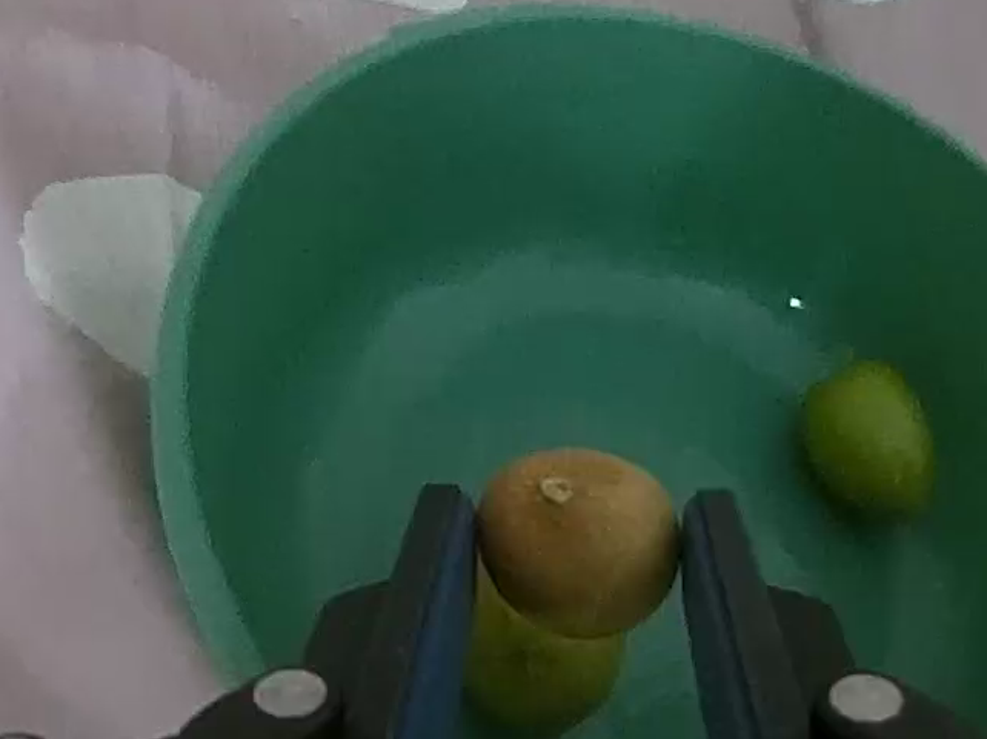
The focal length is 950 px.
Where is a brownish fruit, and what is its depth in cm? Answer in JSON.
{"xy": [581, 535], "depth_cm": 11.7}
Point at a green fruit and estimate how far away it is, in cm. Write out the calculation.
Position in the image: (863, 424)
Edge pixels: (867, 361), (867, 515)
Size in the image = 515 - 361 = 154 px
True size ≈ 3.9 cm
Depth = focal length * true size / size in the image = 950 * 3.9 / 154 = 24.1 cm
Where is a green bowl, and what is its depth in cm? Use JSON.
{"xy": [505, 237], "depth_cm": 24.1}
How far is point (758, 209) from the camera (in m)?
0.253
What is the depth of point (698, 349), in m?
0.253
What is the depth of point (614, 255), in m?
0.256
